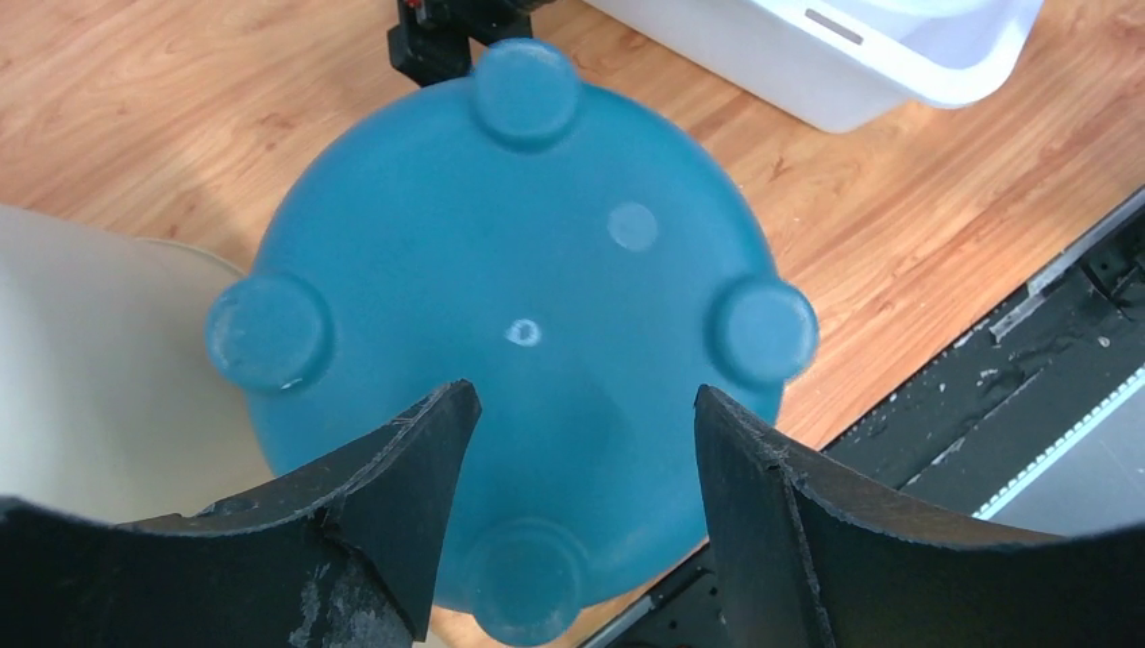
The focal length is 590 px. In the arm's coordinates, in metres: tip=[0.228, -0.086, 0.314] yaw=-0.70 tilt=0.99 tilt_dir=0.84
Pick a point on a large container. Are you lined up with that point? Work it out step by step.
Large container: at (128, 446)
Going straight down, the gripper lands at: (571, 396)
Offset right in the picture ≈ -0.192 m
Offset up in the picture ≈ -0.025 m
Picture right, in the arm's axes = (cos(yaw), sin(yaw)) = (cos(-0.70), sin(-0.70)) = (0.765, -0.644)
Picture up, in the arm's axes = (-sin(yaw), cos(yaw)) = (0.644, 0.765)
Move = offset right × picture right + offset up × picture up = -0.192 × (0.765, -0.644) + (-0.025) × (0.644, 0.765) = (-0.163, 0.105) m
New position = tip + move = (0.228, -0.086) + (-0.163, 0.105) = (0.065, 0.019) m
Length of the move = √((-0.163)² + 0.105²) = 0.194 m
Lined up (within 0.02 m)? 0.194 ≥ 0.02, so no
